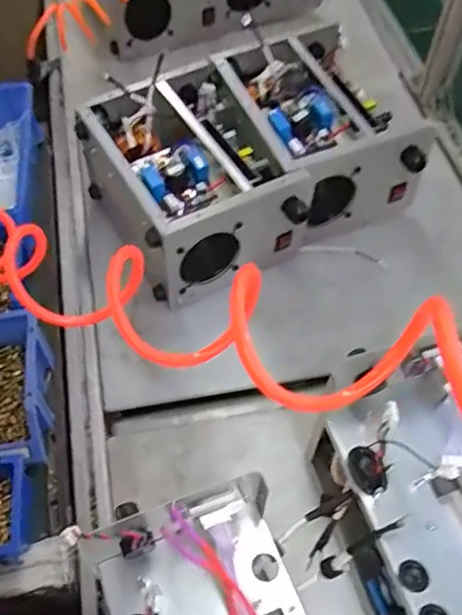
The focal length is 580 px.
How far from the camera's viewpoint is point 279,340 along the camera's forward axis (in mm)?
765

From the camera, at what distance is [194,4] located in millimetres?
1106

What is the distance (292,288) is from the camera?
0.82m

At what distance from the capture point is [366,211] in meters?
0.87

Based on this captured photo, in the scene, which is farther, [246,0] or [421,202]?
[246,0]

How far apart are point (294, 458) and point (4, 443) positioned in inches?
13.08

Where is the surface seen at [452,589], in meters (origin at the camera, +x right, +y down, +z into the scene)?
(0.186, 0.237, 0.467)

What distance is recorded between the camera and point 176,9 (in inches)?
43.17

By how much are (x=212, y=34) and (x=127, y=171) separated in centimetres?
50.7

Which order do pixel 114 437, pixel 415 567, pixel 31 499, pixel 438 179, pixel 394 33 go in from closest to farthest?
pixel 415 567 < pixel 31 499 < pixel 114 437 < pixel 438 179 < pixel 394 33

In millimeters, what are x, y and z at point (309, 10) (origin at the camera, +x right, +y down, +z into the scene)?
(150, -575, 1211)

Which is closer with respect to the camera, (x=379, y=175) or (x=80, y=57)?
(x=379, y=175)

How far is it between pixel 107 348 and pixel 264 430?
0.24 meters

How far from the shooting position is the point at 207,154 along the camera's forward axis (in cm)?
76.7

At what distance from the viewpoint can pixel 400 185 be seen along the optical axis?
85.3cm

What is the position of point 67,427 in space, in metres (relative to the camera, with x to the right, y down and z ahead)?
(-0.203, 0.150, 0.693)

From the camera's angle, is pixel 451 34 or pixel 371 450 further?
pixel 451 34

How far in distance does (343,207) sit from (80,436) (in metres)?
0.48

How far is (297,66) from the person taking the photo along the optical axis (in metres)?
0.88

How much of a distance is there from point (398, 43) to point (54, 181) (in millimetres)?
753

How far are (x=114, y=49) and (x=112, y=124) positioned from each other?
35.3 cm

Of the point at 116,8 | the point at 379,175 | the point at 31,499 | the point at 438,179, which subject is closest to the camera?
the point at 31,499

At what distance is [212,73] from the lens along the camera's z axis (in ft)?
2.87
